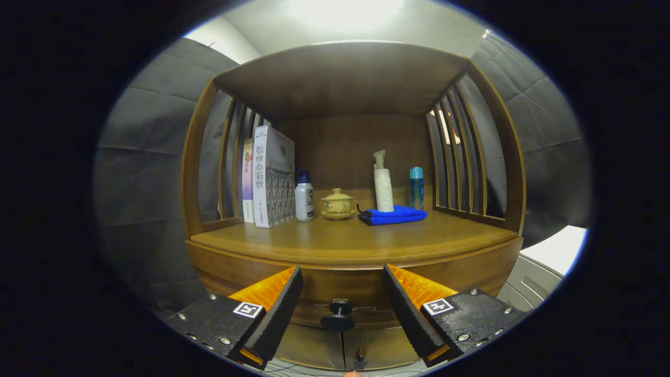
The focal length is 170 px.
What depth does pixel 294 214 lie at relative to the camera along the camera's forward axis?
0.456 metres

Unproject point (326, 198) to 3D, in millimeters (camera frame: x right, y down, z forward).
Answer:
(-29, 8, 408)

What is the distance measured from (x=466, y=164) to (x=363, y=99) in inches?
12.67

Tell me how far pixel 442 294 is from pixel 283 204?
0.378 metres

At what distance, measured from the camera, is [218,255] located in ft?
0.579

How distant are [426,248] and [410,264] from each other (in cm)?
3.8

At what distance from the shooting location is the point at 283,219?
1.280 ft

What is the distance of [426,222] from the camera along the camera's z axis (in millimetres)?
316

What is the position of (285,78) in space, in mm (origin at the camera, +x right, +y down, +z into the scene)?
(-116, -290, 273)

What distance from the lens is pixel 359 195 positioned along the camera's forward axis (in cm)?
51.2

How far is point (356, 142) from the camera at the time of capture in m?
0.508

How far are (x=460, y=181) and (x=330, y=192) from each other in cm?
36.9

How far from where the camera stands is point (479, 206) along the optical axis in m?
0.248

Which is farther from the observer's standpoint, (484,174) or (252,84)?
(252,84)

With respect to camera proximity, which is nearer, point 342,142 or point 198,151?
point 198,151

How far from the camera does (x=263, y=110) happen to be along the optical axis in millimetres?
413

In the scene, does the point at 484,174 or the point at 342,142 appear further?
the point at 342,142

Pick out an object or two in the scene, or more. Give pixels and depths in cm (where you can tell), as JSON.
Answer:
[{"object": "small dark round drawer knob", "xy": [338, 316]}, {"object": "wooden countertop", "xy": [335, 241], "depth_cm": 23.5}]
